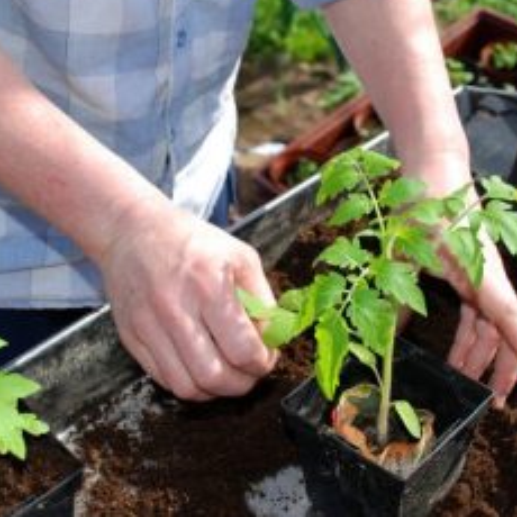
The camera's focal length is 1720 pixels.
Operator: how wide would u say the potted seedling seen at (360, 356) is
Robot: About 18.2 cm.
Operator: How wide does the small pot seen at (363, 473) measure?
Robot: It's about 9.3 cm across.
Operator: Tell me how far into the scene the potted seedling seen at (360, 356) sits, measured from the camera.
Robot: 91.2 cm, roughly.
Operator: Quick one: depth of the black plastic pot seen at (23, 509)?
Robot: Looks like 91.4 cm.
